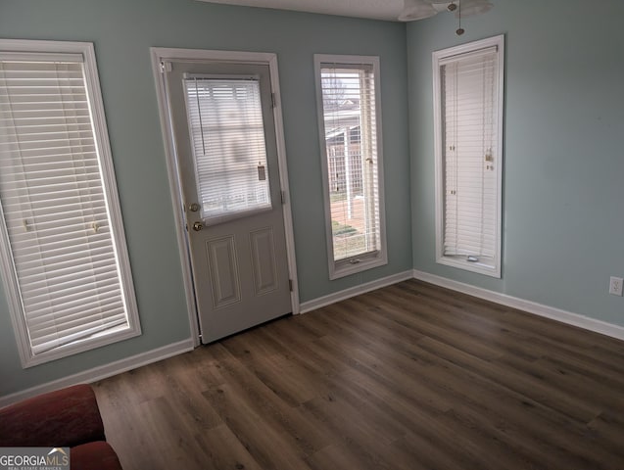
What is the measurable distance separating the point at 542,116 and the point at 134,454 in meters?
3.45

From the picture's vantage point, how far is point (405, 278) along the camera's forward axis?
14.9 feet

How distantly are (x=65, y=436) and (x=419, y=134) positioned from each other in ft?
12.1

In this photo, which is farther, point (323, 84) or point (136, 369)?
point (323, 84)

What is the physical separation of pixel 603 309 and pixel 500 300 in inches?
32.0

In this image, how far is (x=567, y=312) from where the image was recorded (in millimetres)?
3242

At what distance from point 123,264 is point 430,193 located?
284 cm

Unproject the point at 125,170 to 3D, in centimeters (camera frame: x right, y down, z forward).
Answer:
(-127, -44, 288)

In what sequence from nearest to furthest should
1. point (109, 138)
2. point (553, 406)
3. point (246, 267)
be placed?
point (553, 406), point (109, 138), point (246, 267)

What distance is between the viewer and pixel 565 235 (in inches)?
124

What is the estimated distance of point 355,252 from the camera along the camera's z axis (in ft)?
13.7

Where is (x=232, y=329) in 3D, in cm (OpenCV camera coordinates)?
(-65, 77, 346)

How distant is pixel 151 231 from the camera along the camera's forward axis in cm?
303

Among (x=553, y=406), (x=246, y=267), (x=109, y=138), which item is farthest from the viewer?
(x=246, y=267)

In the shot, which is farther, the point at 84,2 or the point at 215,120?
the point at 215,120

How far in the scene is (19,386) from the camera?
2.70 meters

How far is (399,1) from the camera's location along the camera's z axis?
10.8ft

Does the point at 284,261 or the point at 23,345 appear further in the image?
the point at 284,261

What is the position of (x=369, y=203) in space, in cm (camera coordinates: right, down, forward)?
(57, -32, 420)

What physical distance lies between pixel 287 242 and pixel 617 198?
2.43m

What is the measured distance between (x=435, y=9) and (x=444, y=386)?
209 centimetres

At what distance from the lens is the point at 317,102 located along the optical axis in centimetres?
367

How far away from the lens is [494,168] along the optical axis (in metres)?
3.55
